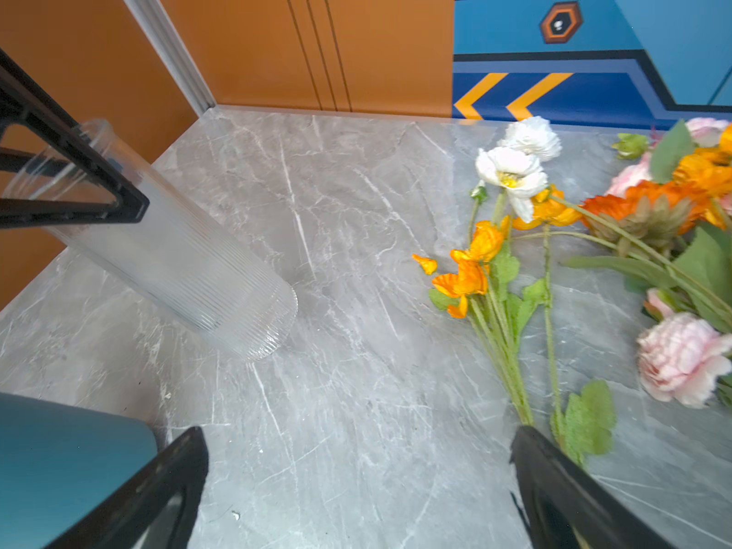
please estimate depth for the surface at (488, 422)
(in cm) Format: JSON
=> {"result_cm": 27.5}
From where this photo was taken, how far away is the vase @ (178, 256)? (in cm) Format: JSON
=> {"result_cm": 21.1}
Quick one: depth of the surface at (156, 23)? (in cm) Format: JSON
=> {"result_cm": 61.9}
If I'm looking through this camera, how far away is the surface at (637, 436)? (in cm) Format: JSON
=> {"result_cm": 25.0}
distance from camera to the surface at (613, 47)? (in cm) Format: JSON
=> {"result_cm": 38.6}
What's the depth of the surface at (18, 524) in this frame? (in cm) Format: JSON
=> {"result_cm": 20.8}
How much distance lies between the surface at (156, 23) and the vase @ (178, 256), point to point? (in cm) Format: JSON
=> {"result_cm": 70.2}
